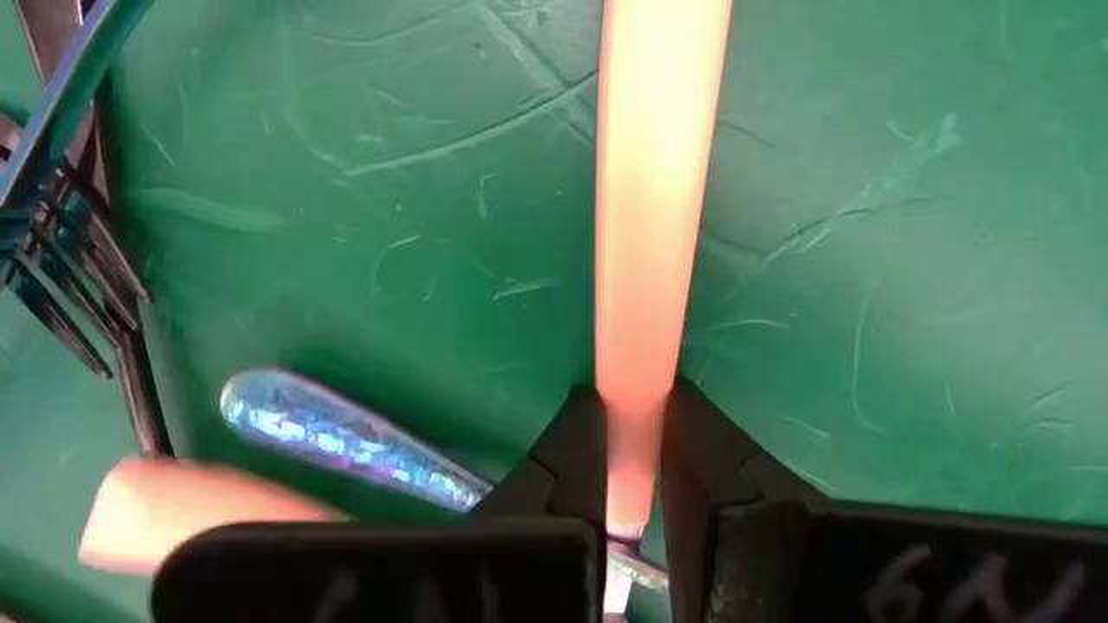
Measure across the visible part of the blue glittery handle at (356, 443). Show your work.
Physical size ~ 1.1 cm
Endpoints: (345, 475), (368, 410)
Size in the image = sqrt((368 - 345)**2 + (475 - 410)**2) = 69 px
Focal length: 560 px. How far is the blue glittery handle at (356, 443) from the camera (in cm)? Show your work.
Distance = focal length * physical size / size in the image = 560 * 1.1 / 69 = 8.9 cm
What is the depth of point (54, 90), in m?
0.080
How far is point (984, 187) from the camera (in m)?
0.087
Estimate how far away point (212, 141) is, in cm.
8.7
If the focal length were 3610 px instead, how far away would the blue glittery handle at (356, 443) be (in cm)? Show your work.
Distance = focal length * physical size / size in the image = 3610 * 1.1 / 69 = 57.6 cm
